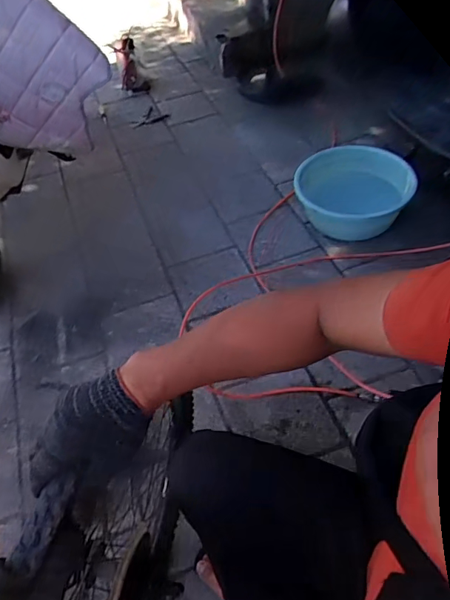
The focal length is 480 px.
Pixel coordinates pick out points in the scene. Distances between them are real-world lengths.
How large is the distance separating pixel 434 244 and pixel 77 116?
1.138 meters

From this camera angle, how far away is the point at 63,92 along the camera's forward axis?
52.82 inches

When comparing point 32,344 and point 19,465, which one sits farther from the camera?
point 32,344

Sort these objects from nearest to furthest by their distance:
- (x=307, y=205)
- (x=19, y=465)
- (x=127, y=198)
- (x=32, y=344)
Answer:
(x=19, y=465), (x=32, y=344), (x=307, y=205), (x=127, y=198)

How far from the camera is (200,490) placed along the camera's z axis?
0.659 m

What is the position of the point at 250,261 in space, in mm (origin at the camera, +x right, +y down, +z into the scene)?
(83, -124, 1551)

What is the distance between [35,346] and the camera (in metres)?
1.363

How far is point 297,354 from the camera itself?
0.513m

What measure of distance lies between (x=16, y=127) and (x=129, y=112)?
89.0 cm

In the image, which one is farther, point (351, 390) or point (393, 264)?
point (393, 264)

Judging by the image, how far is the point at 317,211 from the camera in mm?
1493

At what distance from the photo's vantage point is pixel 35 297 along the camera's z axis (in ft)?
4.897

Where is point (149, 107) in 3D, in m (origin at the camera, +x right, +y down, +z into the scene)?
(-0.353, -0.893, 2.210)

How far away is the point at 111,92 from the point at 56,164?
566 millimetres

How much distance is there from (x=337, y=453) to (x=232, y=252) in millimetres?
760

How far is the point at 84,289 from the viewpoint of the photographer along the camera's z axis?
1489 mm

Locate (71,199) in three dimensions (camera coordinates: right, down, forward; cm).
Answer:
(-58.8, -38.4, 181.9)

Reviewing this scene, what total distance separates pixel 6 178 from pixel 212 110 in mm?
1013

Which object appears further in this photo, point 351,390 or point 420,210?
point 420,210

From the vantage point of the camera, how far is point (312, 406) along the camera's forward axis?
117.7 centimetres

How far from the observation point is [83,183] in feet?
6.053

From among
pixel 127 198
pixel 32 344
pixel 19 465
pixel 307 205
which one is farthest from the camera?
pixel 127 198

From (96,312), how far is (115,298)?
0.233 feet
